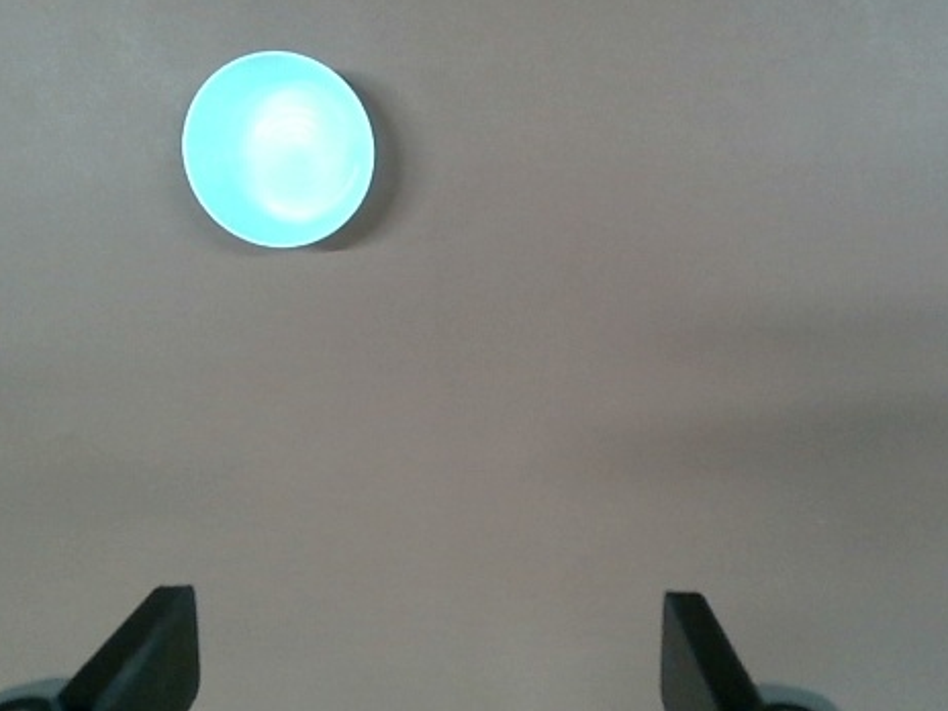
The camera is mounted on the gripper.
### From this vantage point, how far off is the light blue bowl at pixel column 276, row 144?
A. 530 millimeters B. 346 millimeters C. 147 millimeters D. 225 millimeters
A

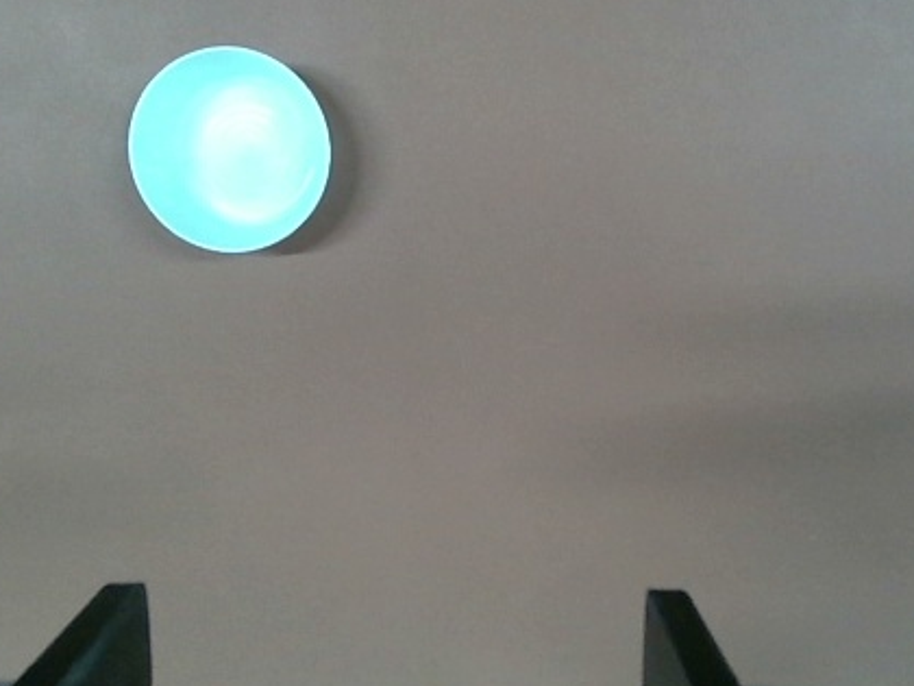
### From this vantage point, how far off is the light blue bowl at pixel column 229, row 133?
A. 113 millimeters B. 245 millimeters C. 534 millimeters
C

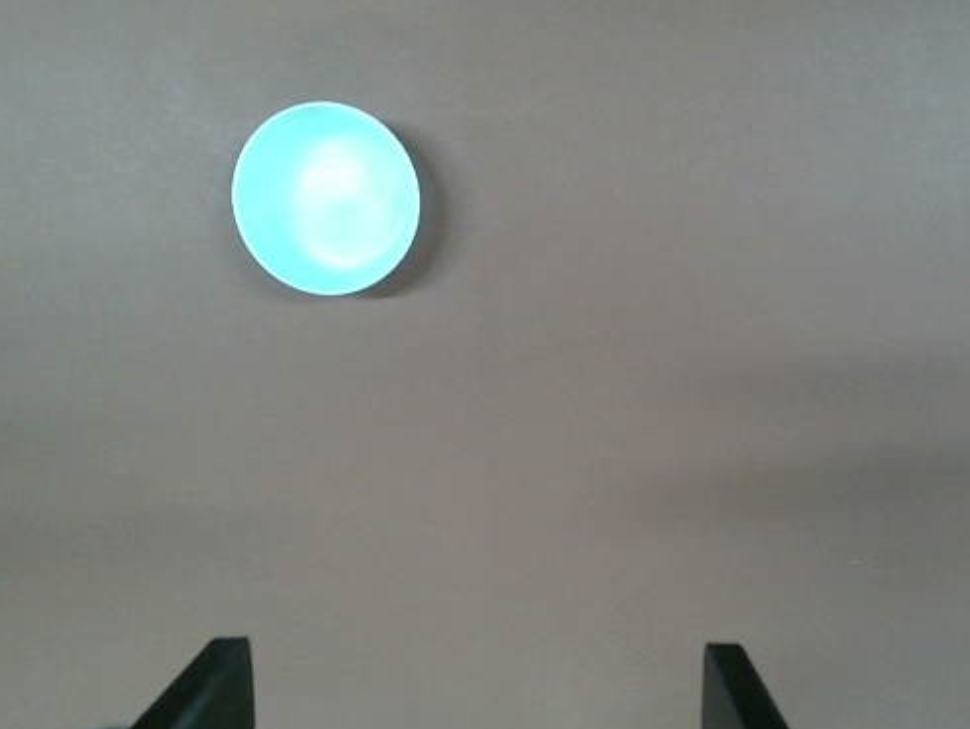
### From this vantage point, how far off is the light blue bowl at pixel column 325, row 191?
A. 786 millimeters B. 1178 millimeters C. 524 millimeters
C

